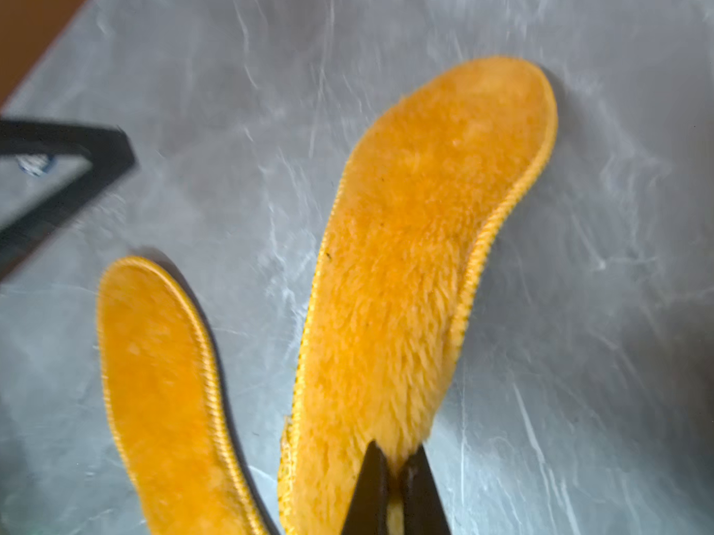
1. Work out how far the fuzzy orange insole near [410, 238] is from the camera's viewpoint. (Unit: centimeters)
Approximately 10.5 centimeters.
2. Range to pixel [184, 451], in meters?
Approximately 0.206 meters.
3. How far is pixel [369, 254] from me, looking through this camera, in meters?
Approximately 0.108 meters.
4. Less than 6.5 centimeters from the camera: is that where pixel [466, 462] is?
No.
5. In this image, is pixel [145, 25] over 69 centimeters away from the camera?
No.
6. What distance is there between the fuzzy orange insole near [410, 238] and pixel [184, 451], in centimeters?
Approximately 18.1 centimeters.
